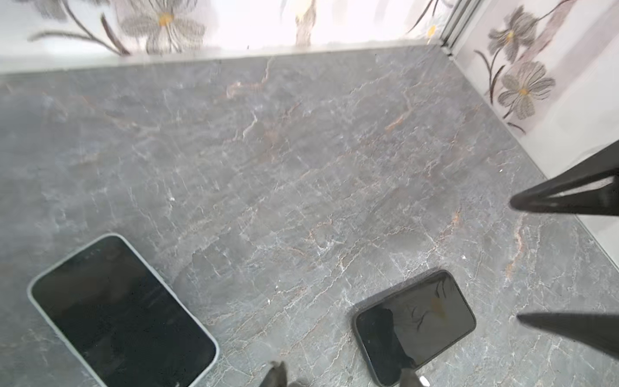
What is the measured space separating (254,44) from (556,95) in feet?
1.886

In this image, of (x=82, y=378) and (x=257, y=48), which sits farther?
(x=257, y=48)

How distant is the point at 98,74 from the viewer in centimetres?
39.7

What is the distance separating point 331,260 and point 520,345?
25.9cm

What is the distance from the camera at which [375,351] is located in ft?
0.911

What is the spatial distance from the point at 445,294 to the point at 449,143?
0.849 feet

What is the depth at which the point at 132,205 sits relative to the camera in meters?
0.320

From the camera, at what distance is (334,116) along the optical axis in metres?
0.452

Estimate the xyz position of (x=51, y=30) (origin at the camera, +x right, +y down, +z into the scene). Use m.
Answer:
(-0.304, -0.179, 0.402)

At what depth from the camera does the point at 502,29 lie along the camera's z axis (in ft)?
1.958

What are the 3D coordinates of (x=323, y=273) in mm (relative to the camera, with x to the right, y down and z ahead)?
(18, 85, 325)

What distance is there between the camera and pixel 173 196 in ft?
1.096

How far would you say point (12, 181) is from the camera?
31.1 cm

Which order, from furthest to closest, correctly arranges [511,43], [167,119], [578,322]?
[511,43] > [167,119] > [578,322]

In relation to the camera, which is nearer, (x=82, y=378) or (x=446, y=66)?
(x=82, y=378)

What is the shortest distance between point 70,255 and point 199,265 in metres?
0.101

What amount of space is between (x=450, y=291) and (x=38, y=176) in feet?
1.481

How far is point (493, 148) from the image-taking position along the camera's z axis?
505 millimetres

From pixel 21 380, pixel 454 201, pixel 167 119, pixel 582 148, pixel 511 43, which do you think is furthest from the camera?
pixel 511 43

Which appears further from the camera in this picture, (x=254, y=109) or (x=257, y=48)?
(x=257, y=48)

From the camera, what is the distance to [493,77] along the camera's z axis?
0.633m

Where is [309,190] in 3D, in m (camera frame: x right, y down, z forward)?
(0.003, -0.002, 0.375)

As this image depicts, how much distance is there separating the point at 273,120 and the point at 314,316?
0.251 metres
